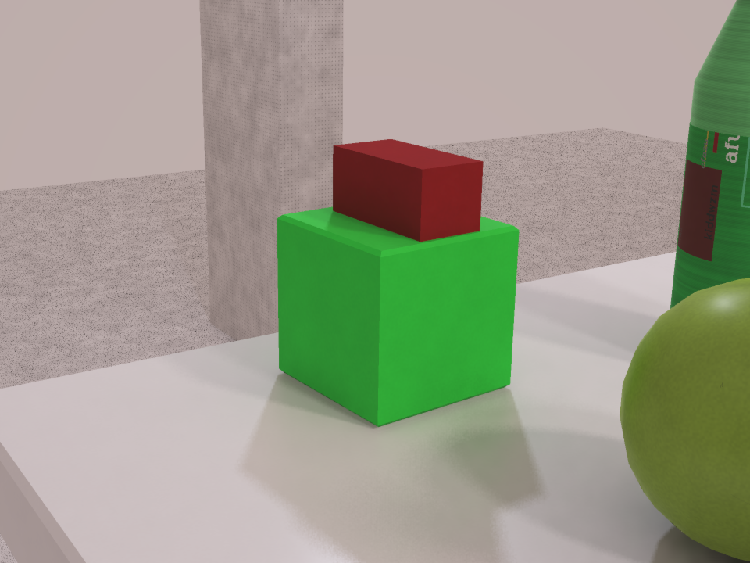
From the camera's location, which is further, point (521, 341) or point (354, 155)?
point (521, 341)

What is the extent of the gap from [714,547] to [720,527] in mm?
11

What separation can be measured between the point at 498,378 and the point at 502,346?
1.0 cm

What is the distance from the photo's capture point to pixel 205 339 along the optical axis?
286.7 cm

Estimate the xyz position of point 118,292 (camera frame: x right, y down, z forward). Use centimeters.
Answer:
(-79.8, 3.3, 325.5)

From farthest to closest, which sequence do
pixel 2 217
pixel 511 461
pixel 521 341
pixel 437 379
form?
pixel 2 217 > pixel 521 341 > pixel 437 379 > pixel 511 461

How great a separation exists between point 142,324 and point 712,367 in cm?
286.3

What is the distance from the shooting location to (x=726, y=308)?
0.705 feet

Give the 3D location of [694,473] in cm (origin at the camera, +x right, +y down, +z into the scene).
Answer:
(6.3, 3.8, 20.7)

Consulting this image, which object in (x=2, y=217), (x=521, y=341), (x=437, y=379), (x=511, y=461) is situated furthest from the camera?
(x=2, y=217)

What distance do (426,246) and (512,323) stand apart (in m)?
0.045

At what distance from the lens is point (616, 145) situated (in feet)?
19.473

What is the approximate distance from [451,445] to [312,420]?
1.60 inches

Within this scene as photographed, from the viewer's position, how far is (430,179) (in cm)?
28.0

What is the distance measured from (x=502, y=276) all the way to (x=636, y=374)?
0.273 ft

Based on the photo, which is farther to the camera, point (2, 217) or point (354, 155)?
point (2, 217)

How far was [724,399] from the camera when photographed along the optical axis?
0.666 ft

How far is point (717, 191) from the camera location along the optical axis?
30.9cm

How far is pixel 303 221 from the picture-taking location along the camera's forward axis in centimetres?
30.3

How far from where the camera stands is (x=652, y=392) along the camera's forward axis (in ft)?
0.710

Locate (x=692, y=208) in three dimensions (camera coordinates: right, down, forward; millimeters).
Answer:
(97, -22, 319)

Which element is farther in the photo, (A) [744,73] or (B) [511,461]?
(A) [744,73]

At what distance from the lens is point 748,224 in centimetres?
30.6
